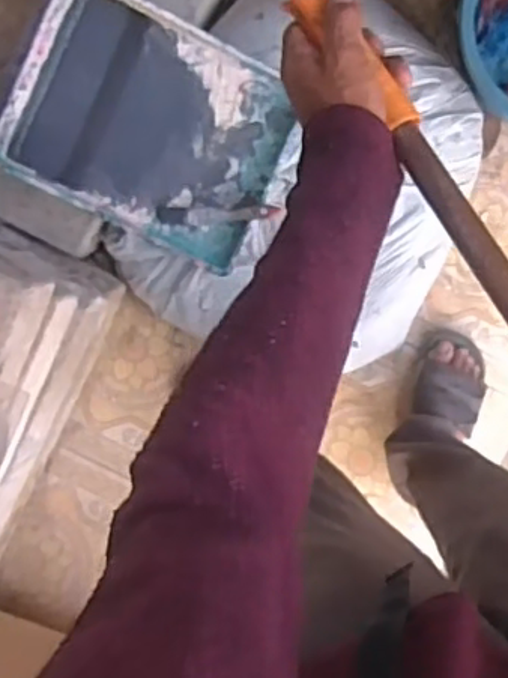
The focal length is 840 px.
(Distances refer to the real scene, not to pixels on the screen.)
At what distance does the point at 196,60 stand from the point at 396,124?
2.388 feet

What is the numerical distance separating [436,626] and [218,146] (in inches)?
33.29

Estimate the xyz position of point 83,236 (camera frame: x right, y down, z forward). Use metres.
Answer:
(-0.246, -0.149, 1.269)

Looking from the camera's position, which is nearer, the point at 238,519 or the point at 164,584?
the point at 164,584

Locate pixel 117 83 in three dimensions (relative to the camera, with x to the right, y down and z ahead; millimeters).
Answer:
(-186, -356, 1210)

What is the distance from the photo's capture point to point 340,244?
0.465 metres

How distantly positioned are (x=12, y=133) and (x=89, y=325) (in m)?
0.283

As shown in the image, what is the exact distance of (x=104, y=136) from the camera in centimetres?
123.5

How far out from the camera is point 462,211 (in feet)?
1.610

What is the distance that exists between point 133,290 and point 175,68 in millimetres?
344

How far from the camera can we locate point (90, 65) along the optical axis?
1.214 metres

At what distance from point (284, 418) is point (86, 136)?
946 millimetres

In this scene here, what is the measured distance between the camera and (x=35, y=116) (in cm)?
124.4

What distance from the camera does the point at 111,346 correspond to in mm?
1395

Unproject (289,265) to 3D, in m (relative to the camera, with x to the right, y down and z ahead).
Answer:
(0.019, -0.039, 0.444)

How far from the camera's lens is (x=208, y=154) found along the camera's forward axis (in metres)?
1.207

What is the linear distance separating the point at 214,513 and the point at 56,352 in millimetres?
865

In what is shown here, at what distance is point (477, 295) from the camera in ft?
4.230

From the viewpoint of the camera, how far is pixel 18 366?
1.038m
